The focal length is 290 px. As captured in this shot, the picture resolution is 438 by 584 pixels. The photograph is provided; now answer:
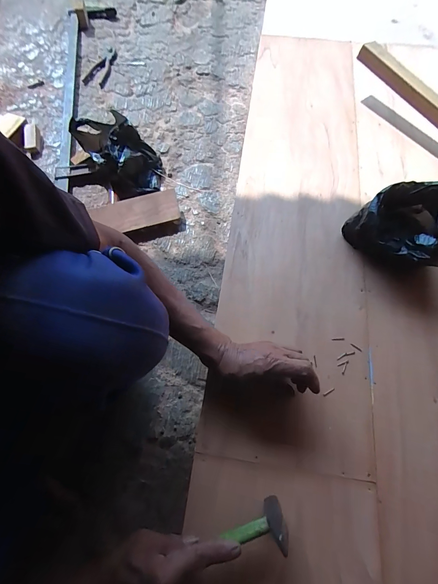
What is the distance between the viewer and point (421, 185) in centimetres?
48.2

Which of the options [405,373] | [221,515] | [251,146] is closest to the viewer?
[221,515]

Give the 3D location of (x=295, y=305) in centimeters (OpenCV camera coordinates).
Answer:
(13.5, 2.4, 50.9)

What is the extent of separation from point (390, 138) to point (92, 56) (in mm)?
980

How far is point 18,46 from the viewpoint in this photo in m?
0.968

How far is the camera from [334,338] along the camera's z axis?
480mm

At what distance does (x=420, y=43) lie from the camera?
32.57 inches

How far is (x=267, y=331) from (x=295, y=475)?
0.679 feet

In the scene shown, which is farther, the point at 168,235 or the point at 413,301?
the point at 168,235

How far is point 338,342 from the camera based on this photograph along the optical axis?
0.477m

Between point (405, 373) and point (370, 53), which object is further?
point (370, 53)

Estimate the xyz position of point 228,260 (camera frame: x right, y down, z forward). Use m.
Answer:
(0.018, -0.060, 0.545)

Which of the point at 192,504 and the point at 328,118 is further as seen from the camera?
the point at 328,118

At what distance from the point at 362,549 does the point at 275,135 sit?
745 millimetres

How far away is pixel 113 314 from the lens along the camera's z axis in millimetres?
207

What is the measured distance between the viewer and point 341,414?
1.428 feet

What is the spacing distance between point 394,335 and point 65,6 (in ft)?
4.960

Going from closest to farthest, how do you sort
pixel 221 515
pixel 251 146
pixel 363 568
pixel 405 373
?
pixel 363 568 → pixel 221 515 → pixel 405 373 → pixel 251 146

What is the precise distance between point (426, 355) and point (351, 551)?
30.1cm

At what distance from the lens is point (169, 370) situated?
56.7 centimetres

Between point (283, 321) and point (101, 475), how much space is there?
40.5 cm

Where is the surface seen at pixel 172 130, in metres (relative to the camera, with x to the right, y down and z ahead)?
(-0.135, -0.469, 0.838)

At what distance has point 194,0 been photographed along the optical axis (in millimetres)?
1101
